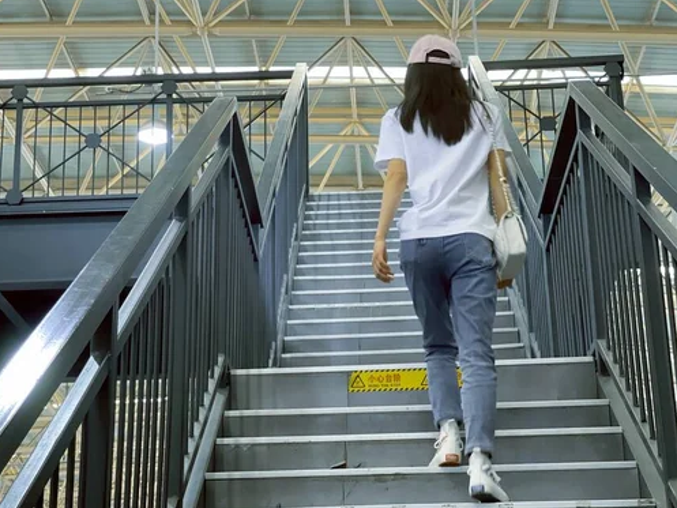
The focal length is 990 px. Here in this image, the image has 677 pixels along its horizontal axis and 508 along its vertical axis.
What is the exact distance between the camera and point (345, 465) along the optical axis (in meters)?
3.58

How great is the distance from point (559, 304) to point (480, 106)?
59.4 inches

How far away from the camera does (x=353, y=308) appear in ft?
20.5

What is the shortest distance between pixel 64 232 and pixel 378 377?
4.46m

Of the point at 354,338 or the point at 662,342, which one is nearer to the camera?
the point at 662,342

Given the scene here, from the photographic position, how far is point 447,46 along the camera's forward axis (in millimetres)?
3620

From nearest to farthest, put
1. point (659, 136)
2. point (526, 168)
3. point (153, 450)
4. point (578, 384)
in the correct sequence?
point (153, 450) → point (578, 384) → point (526, 168) → point (659, 136)

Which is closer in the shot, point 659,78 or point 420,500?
point 420,500

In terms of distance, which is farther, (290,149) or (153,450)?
(290,149)

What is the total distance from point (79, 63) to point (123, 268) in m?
15.4

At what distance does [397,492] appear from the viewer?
332 centimetres

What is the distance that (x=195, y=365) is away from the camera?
10.9ft

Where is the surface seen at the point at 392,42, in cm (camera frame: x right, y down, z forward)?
(91, -355, 1657)

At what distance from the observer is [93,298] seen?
6.82 feet

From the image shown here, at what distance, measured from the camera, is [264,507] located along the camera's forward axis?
10.9 ft

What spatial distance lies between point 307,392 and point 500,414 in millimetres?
803

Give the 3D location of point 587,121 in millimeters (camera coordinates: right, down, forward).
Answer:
(1050, -557, 4165)

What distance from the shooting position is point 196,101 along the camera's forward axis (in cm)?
854

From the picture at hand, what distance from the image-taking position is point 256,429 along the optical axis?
3835mm

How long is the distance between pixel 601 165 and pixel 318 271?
3.65 m

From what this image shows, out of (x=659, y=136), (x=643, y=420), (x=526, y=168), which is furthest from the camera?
(x=659, y=136)

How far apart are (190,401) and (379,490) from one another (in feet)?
2.30

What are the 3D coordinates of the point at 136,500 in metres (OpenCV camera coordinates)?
(-0.49, 0.60, 2.42)
